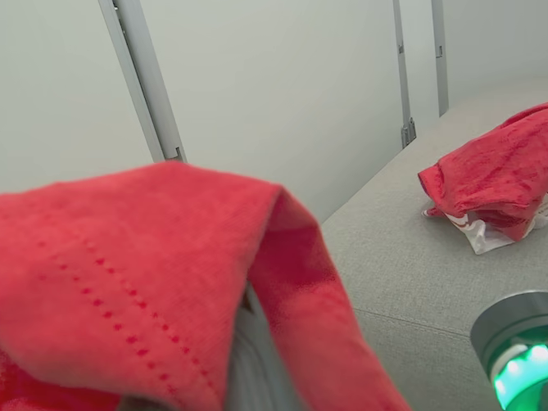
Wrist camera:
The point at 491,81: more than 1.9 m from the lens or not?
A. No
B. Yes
A
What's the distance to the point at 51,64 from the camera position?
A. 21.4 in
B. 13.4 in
A
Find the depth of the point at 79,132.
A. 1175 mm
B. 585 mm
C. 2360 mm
B
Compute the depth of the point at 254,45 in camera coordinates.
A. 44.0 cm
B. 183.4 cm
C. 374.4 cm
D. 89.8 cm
D
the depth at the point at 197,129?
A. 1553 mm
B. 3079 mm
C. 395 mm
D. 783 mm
D
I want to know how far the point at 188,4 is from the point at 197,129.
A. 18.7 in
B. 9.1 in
B
